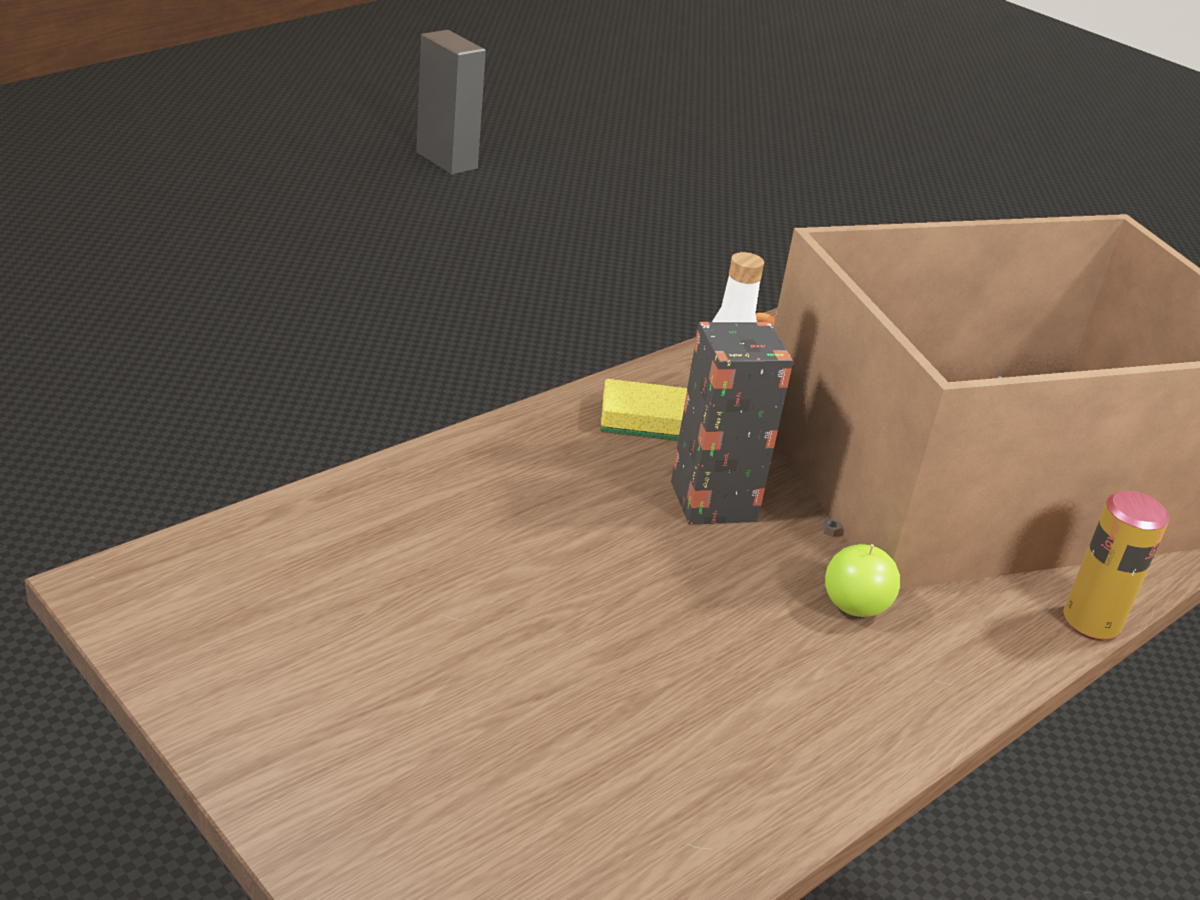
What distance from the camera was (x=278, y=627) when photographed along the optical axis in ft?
3.79

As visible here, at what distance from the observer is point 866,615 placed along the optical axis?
1.23 meters

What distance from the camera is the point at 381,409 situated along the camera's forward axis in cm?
301.4

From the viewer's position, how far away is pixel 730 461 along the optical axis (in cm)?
130.0

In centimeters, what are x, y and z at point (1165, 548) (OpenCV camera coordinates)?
(55.8, 9.7, 138.1)

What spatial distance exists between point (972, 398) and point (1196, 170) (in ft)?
13.42

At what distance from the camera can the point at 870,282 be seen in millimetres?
1447

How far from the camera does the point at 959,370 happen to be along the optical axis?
155.9cm

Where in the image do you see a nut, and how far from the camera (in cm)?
(831,527), 134.3 cm

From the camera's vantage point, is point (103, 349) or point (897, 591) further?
point (103, 349)

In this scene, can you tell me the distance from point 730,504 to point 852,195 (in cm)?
311.4

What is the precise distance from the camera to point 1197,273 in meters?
1.41

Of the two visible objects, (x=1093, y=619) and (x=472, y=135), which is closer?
(x=1093, y=619)

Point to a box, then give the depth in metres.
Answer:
(730, 421), 1.273 metres

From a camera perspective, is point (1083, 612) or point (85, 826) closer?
point (1083, 612)

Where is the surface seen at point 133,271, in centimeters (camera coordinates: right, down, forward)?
(-112.9, -43.2, 338.4)

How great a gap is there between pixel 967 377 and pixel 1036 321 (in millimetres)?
96

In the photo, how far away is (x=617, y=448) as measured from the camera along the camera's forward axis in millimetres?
1428

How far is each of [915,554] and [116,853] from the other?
1316 millimetres
